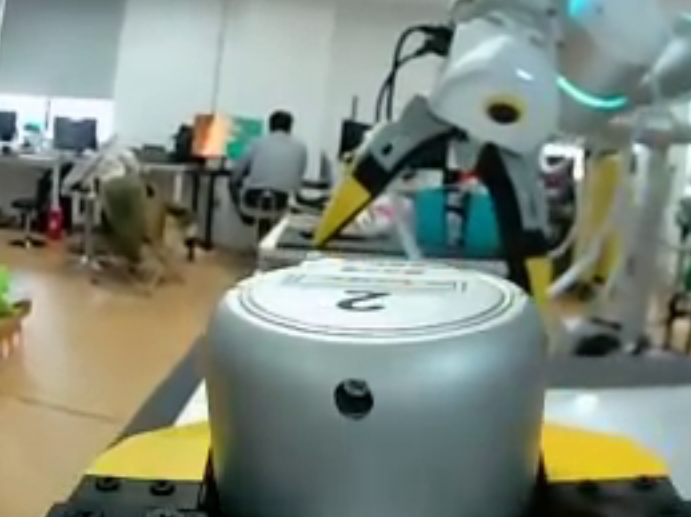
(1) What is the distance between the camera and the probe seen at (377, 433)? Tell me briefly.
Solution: Close to 0.2 ft.
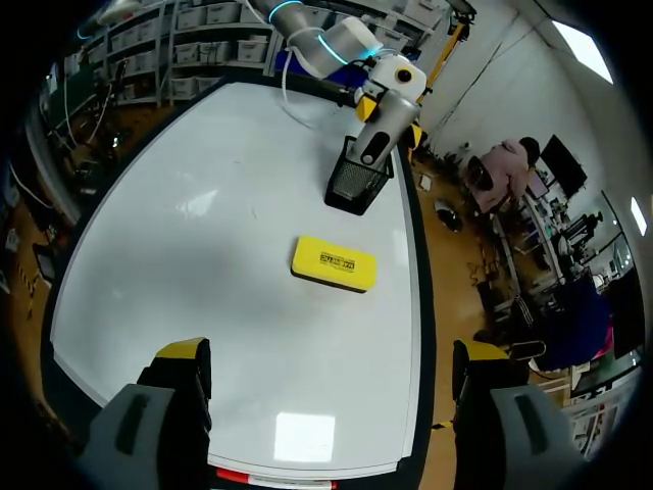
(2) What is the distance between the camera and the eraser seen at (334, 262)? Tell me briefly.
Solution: Close to 0.9 ft.
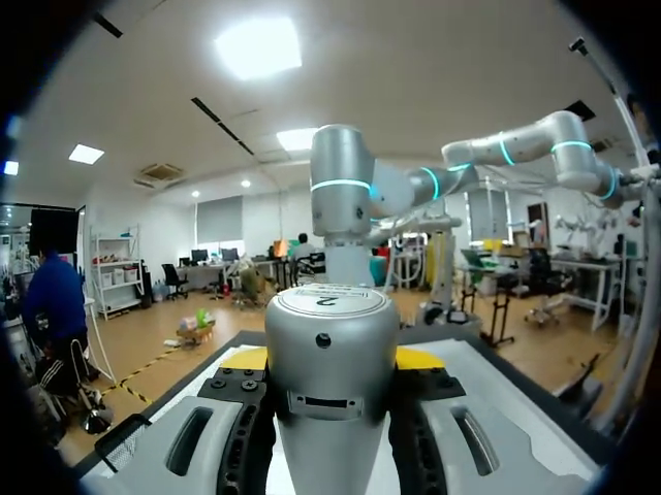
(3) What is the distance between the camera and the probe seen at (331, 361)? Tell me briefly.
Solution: Close to 0.2 ft.
